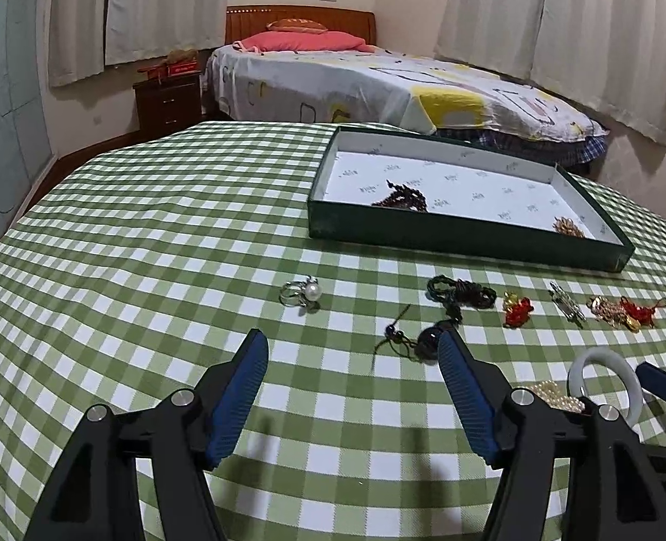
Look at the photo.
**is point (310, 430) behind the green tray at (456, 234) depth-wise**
no

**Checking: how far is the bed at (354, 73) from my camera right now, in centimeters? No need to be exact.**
65 cm

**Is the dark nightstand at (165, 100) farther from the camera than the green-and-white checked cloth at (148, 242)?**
yes

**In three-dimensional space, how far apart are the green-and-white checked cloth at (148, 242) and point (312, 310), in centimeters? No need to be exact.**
16 cm

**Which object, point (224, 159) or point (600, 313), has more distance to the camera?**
point (224, 159)

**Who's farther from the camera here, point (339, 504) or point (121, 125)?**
point (121, 125)

